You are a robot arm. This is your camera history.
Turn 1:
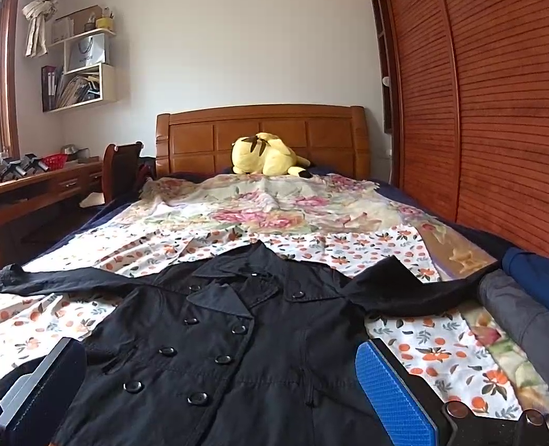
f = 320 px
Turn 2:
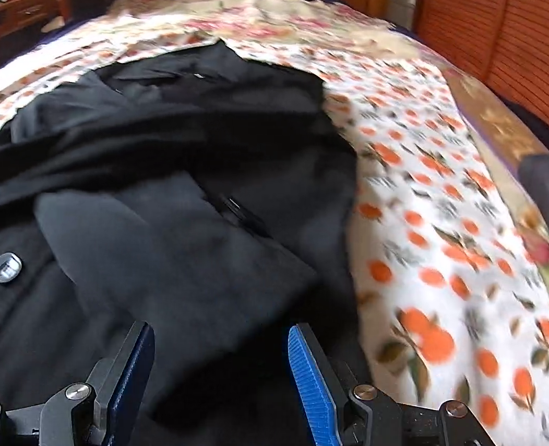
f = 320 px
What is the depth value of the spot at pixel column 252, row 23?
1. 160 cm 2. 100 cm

2. 100 cm

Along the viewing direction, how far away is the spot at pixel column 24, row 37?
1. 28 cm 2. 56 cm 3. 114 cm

3. 114 cm

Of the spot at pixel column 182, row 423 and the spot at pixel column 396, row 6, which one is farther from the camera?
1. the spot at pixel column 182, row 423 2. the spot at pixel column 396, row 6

2. the spot at pixel column 396, row 6

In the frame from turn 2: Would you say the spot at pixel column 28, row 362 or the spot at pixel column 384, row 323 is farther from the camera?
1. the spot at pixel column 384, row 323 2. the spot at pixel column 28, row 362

1. the spot at pixel column 384, row 323

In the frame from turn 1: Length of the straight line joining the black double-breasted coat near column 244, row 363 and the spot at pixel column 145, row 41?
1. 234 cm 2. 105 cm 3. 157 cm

1. 234 cm

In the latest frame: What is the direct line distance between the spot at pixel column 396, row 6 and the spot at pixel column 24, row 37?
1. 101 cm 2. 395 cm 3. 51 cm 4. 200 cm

4. 200 cm

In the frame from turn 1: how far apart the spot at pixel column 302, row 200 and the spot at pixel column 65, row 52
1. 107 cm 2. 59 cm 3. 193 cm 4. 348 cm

3. 193 cm

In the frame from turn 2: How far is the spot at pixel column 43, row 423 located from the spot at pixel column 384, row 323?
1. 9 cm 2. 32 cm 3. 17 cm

3. 17 cm

